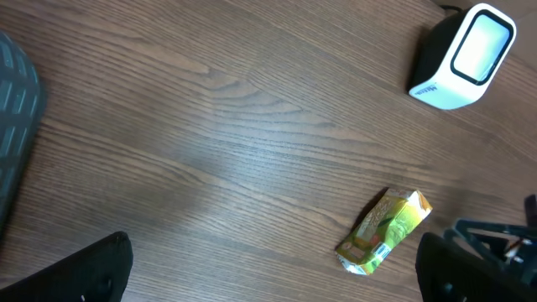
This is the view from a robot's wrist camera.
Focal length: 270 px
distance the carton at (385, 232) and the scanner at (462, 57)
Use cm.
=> 25.8 cm
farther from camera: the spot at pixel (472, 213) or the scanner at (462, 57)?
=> the spot at pixel (472, 213)
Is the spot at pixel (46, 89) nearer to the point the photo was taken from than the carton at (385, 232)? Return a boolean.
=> true
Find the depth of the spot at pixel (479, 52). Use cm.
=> 36.9 cm
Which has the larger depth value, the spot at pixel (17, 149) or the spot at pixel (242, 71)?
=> the spot at pixel (242, 71)
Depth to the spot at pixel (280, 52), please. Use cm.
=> 36.5 cm
